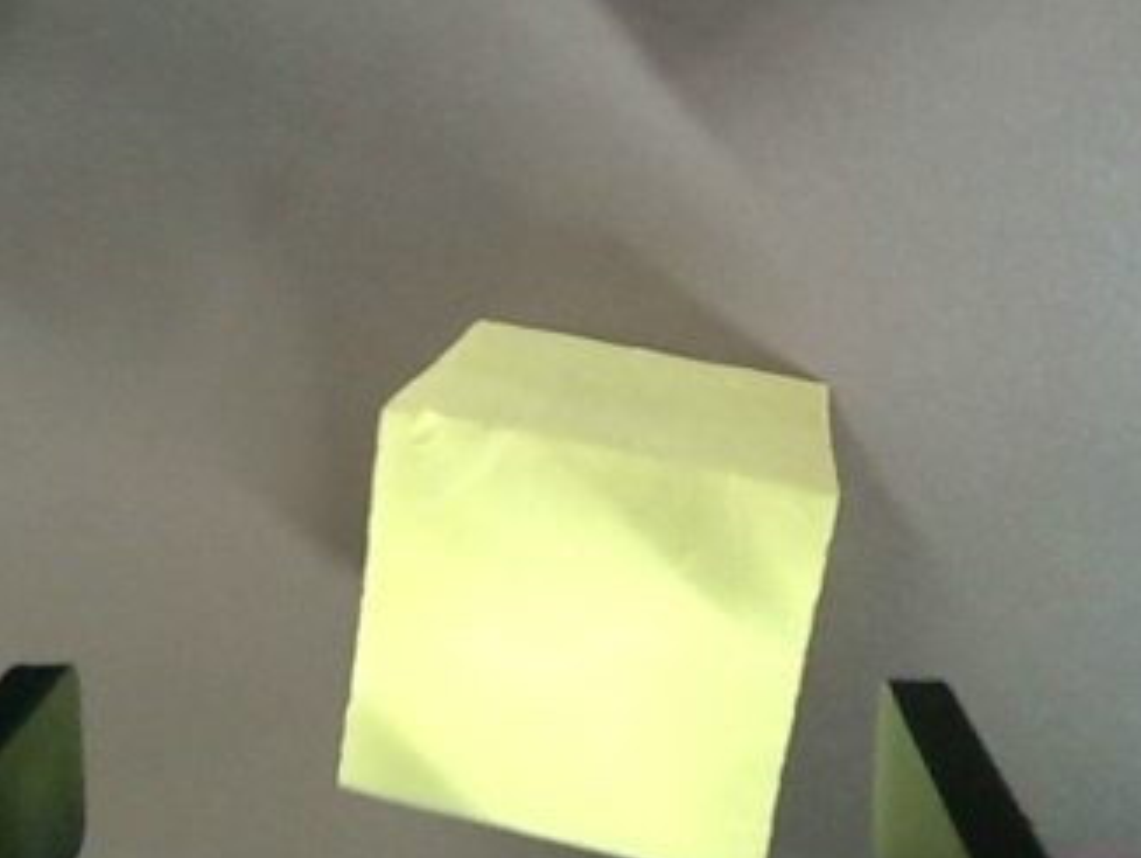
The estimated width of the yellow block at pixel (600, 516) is 6.2 centimeters.
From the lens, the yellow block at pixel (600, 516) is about 18.6 centimeters away.
